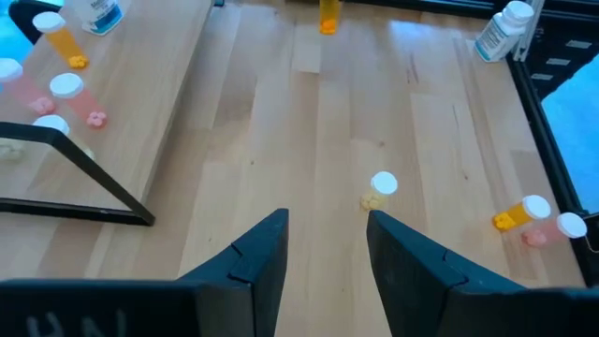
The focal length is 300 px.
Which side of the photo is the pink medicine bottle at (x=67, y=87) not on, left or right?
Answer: Right.
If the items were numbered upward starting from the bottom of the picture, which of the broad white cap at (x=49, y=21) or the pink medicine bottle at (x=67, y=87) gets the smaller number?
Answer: The pink medicine bottle.
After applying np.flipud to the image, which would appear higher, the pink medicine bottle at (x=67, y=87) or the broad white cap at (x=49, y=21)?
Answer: The pink medicine bottle.
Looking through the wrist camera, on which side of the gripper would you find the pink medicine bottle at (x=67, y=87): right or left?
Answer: Left.
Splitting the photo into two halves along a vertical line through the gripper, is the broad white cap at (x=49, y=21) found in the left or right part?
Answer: Left.
